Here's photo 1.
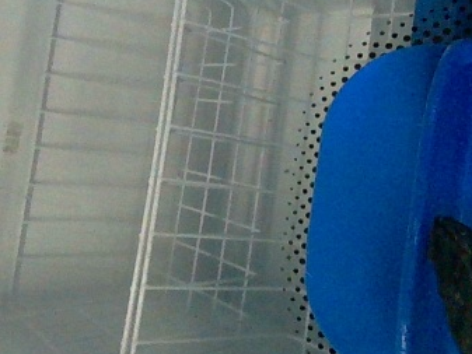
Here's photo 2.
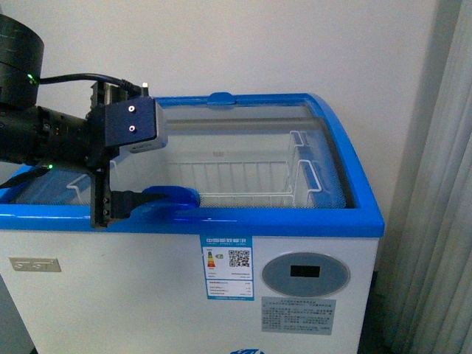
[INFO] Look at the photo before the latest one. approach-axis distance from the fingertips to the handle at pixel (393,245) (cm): 0.6
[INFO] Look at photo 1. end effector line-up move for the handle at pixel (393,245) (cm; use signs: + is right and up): [3.9, -0.9]
